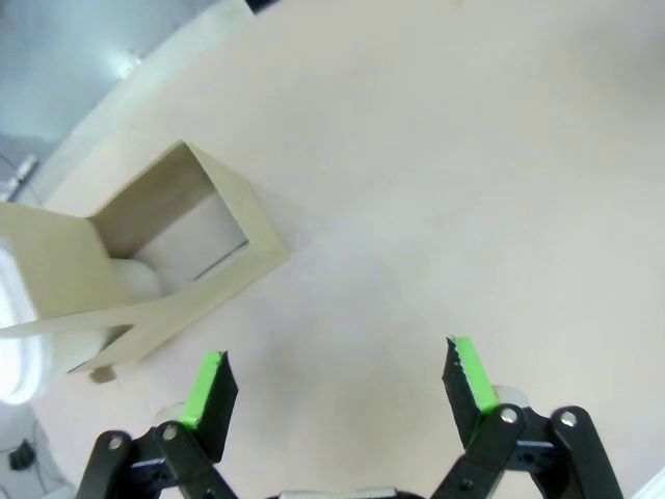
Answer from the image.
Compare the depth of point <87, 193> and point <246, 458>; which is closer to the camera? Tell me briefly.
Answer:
Point <246, 458>, by the look of it.
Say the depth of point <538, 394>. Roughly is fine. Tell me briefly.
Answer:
0.25m from the camera.
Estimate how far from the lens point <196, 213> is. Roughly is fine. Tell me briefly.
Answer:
It's 0.31m away.
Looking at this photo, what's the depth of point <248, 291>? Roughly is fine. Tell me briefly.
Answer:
I'd estimate 0.29m.
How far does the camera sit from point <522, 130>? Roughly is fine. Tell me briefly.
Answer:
0.27m or so.
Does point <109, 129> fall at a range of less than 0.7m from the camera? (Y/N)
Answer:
N.
